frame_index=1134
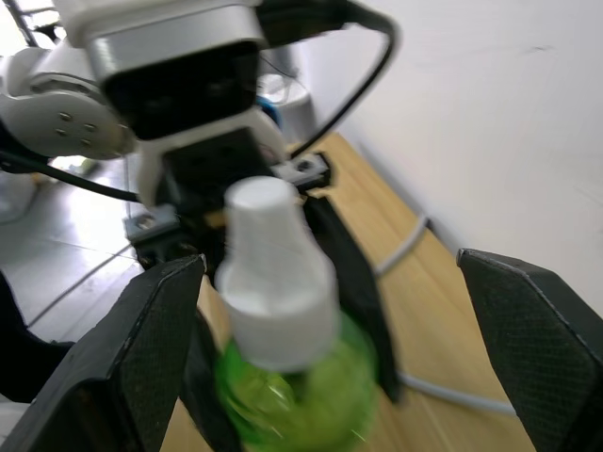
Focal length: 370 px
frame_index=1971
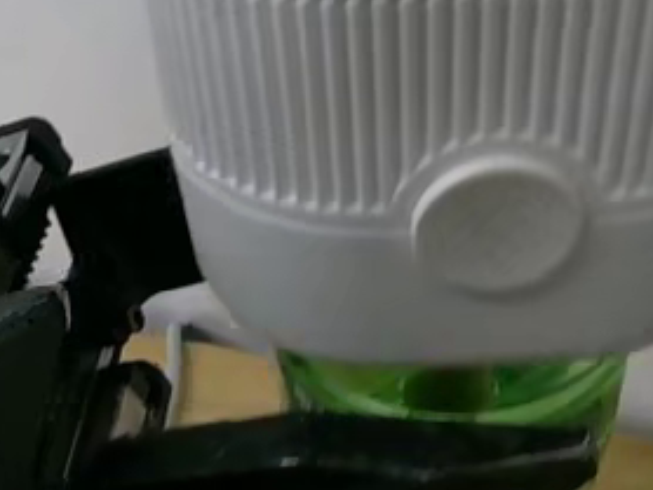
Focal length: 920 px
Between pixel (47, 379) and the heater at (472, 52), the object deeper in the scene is pixel (47, 379).
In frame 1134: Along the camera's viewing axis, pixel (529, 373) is 7.2 centimetres out.
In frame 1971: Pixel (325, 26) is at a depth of 6.3 centimetres.
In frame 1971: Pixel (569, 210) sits 7.0 centimetres from the camera.
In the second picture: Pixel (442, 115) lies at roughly 6.7 centimetres from the camera.
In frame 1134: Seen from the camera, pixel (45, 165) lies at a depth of 20.5 centimetres.
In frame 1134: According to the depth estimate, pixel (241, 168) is 13.0 centimetres from the camera.
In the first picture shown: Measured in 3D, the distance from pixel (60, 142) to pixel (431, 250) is 32.6 centimetres.
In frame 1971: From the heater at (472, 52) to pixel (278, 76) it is 1.4 centimetres.
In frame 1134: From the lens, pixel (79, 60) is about 18.1 centimetres away.
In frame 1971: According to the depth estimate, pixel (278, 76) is 6.7 centimetres from the camera.
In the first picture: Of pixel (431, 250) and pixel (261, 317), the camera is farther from pixel (431, 250).
